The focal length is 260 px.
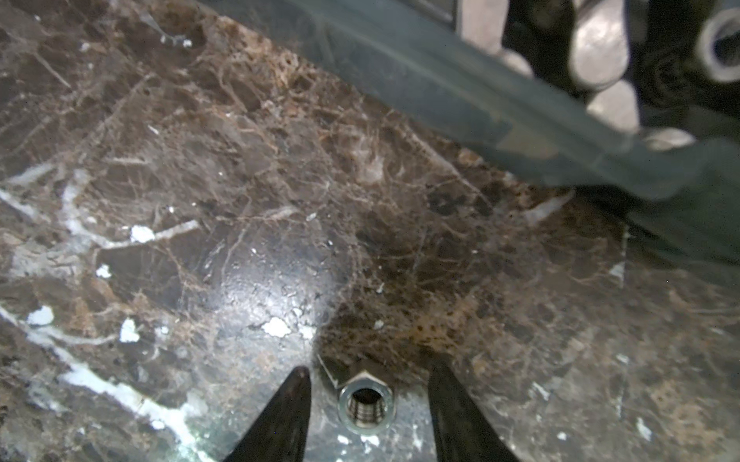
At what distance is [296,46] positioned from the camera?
0.301 ft

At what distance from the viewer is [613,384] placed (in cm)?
10.0

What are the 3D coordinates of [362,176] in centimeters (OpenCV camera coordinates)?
(-0.3, -1.9, 9.7)

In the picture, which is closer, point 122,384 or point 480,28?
point 480,28

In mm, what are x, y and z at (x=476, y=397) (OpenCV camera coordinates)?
(42, 61, 104)

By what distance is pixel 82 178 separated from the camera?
104 mm

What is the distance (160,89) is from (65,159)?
0.05 metres

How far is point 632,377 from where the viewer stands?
3.91 inches

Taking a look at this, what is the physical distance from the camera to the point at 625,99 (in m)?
0.08

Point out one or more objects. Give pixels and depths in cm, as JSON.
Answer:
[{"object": "nut", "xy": [366, 406], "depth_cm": 10.7}]

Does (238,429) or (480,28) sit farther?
(238,429)

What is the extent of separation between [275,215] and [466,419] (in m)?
0.09

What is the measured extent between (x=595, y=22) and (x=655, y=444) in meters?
0.14

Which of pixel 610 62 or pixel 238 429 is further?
pixel 238 429

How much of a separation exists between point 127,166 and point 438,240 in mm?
123

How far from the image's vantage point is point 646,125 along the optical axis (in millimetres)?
83

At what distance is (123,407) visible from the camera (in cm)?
11.4

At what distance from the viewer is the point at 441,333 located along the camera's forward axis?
102mm
